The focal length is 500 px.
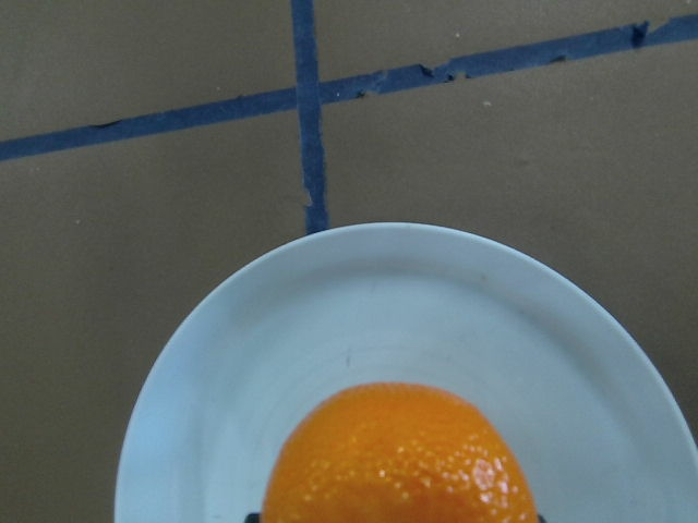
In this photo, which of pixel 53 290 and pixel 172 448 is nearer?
pixel 172 448

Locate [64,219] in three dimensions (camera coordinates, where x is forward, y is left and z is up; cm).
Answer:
(22.7, 12.9, 1.8)

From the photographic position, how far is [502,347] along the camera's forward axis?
17.3cm

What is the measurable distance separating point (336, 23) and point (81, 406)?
0.194 m

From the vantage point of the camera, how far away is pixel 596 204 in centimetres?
18.0

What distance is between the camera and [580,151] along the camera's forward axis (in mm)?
184

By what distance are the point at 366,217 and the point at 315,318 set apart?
4.4 cm

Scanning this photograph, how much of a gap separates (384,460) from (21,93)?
242 millimetres

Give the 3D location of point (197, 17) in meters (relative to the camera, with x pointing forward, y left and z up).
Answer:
(0.230, 0.069, 0.110)

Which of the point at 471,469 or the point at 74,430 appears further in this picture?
the point at 74,430

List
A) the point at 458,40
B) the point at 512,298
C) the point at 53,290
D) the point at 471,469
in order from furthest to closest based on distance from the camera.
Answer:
1. the point at 53,290
2. the point at 458,40
3. the point at 512,298
4. the point at 471,469

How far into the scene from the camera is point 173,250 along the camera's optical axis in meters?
0.213

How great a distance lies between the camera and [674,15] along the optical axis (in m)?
0.185

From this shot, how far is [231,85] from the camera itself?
22.0 centimetres

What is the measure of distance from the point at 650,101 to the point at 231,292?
16.7cm

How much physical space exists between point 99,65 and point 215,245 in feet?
0.358

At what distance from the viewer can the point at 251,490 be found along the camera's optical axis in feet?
0.607

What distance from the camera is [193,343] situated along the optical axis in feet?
0.614

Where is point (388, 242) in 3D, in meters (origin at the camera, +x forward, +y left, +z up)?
(0.177, -0.013, 0.006)

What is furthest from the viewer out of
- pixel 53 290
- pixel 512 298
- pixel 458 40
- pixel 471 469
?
pixel 53 290

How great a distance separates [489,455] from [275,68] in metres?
0.172

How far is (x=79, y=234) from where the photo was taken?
0.735ft

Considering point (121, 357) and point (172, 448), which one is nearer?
point (172, 448)
